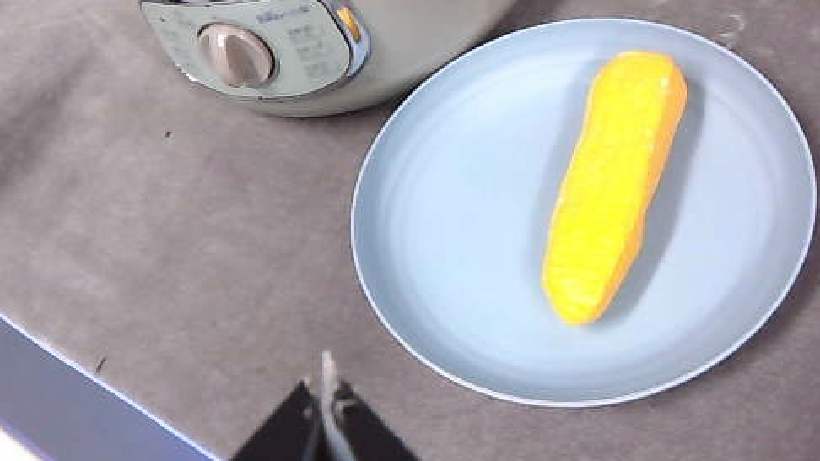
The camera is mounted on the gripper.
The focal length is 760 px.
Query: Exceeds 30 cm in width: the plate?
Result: no
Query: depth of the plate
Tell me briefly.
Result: Approximately 37.4 cm.
